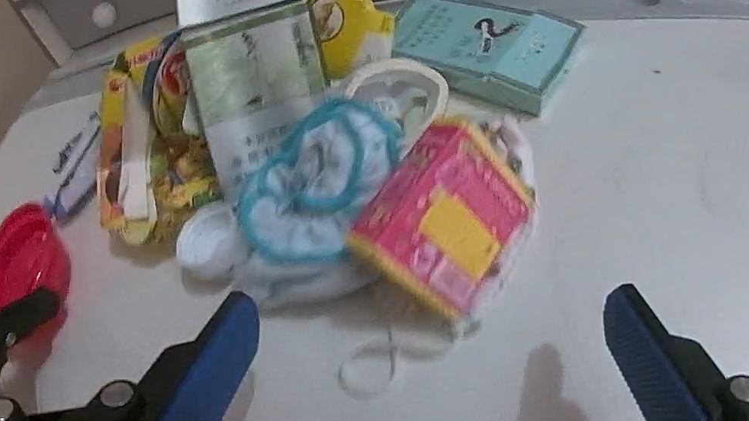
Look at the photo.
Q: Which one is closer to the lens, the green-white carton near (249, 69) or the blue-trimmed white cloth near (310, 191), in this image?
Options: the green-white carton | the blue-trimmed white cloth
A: the blue-trimmed white cloth
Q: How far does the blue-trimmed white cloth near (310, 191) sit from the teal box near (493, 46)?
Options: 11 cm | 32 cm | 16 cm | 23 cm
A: 11 cm
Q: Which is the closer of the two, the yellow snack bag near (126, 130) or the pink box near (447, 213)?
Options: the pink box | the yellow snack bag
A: the pink box
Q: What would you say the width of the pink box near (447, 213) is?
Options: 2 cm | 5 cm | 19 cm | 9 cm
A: 5 cm
